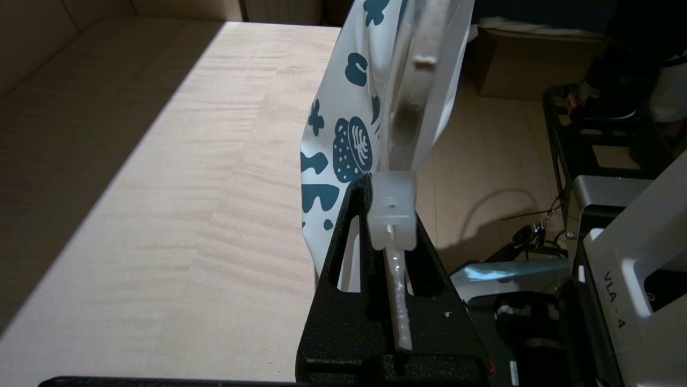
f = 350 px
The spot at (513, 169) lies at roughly 123.4 cm from the camera.
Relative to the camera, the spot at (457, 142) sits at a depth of 130.7 cm.
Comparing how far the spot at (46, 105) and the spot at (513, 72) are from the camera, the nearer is the spot at (46, 105).
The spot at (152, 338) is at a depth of 17.8 cm.
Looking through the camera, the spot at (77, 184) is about 24.3 cm away.
